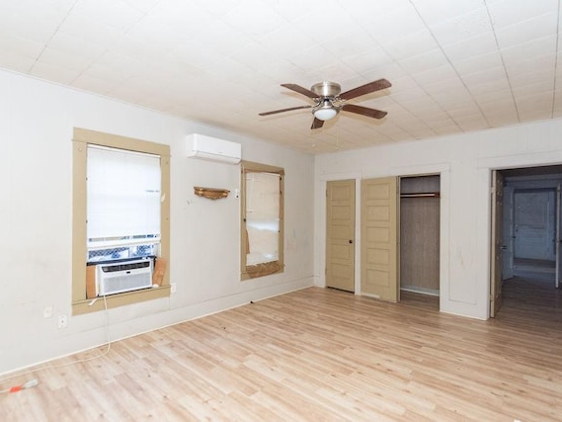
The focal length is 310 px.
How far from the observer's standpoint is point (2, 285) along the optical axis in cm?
270

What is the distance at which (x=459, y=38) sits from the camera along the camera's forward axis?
7.06 ft

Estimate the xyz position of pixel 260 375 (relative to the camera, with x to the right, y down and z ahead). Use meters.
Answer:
(-0.19, 1.47, 2.76)

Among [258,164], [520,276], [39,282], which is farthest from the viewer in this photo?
[520,276]

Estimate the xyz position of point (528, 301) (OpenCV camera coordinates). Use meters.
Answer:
(4.20, 1.54, 5.21)

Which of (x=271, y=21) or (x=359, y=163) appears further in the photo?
(x=359, y=163)

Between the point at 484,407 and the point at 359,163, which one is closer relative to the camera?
the point at 484,407

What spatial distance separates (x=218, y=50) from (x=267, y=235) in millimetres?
3397

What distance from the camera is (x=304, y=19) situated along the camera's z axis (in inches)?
77.5

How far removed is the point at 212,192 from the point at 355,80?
95.9 inches

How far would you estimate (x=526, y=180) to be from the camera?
7.51 meters

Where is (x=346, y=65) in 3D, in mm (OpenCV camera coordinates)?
(539, -1202, 2544)

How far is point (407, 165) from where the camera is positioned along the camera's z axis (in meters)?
5.11

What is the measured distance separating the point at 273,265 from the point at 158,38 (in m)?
3.94

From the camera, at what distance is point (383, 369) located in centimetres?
288

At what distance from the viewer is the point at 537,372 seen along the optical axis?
9.32 ft

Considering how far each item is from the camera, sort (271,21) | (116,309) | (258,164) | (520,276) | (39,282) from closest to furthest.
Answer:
(271,21), (39,282), (116,309), (258,164), (520,276)

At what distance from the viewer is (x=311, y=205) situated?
20.5 feet

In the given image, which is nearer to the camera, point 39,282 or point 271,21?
point 271,21

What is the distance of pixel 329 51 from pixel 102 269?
3108 mm

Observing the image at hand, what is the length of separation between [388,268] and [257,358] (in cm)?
307

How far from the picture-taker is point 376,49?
91.2 inches

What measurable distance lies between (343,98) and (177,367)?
9.28 feet
